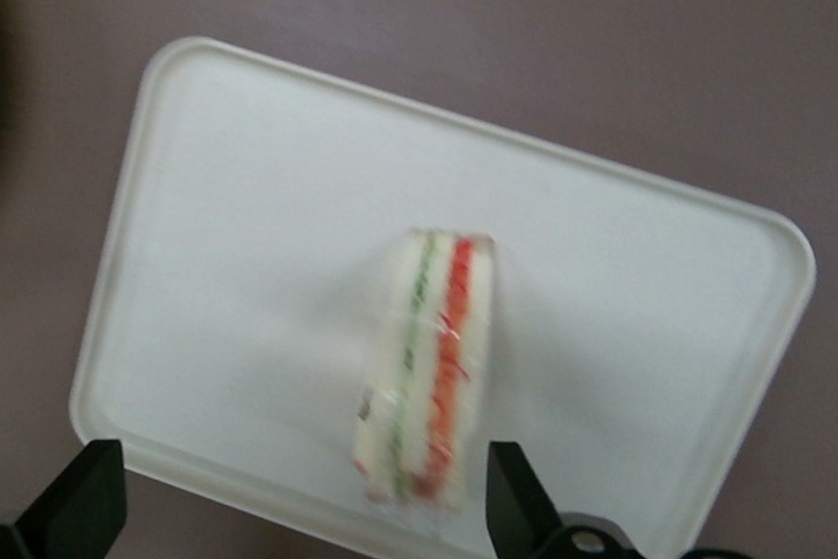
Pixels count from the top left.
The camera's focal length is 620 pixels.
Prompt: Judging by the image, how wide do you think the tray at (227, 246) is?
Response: roughly 0.270 m

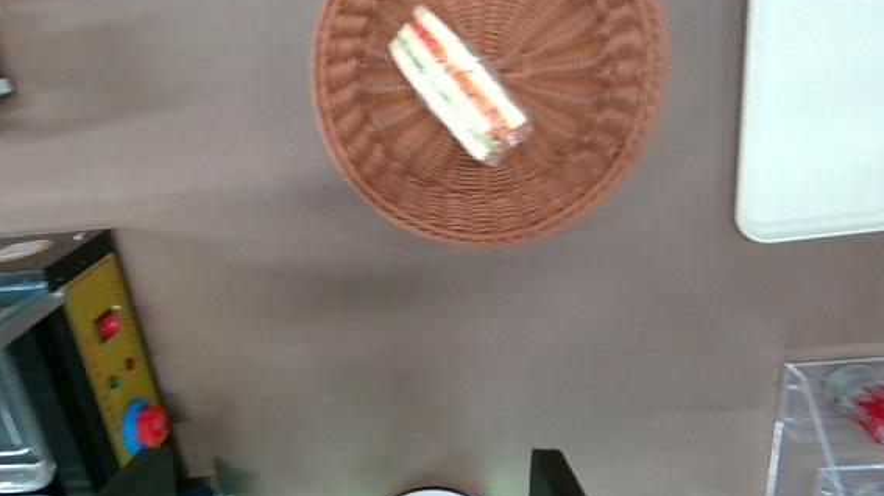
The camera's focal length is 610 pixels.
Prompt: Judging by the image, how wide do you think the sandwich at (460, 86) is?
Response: roughly 0.052 m

